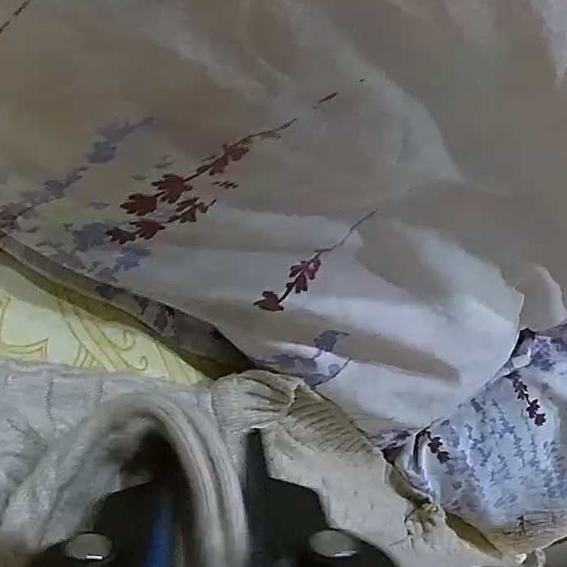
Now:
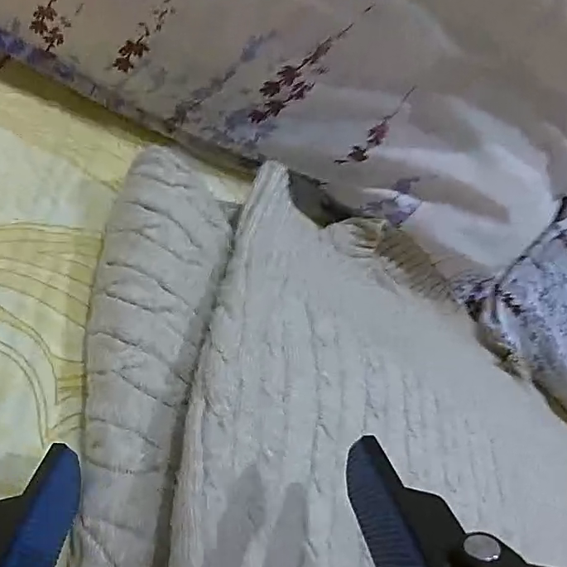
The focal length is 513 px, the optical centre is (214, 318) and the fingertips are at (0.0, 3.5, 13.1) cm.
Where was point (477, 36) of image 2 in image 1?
[492, 156]
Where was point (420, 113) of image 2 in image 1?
[372, 248]
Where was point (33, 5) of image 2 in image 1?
out of view
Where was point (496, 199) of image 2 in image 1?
[450, 362]
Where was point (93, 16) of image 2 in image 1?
out of view
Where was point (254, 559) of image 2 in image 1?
out of view
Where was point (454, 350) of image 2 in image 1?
[358, 498]
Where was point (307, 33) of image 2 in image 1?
[211, 126]
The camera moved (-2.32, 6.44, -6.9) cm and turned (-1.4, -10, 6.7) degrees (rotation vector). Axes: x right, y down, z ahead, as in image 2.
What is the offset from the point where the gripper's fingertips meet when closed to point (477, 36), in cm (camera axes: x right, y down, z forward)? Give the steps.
Same point in image 1: (492, 156)
Lens distortion: too large to triangulate
Estimated depth ≈ 17.2 cm
Right of the camera ≈ 11.1 cm
Down from the camera ≈ -12.0 cm
Offset = (right, down, depth) - fingertips = (11.1, -12.0, 17.2) - (0.0, 3.5, 13.1) = (11.1, -15.5, 4.1) cm
Between the fingers? no
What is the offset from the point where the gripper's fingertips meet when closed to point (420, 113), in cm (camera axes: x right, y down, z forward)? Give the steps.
Same point in image 1: (372, 248)
Lens distortion: too large to triangulate
Estimated depth ≈ 21.5 cm
Right of the camera ≈ 9.7 cm
Down from the camera ≈ -9.7 cm
Offset = (right, down, depth) - fingertips = (9.7, -9.7, 21.5) - (0.0, 3.5, 13.1) = (9.7, -13.2, 8.4) cm
Between the fingers? no
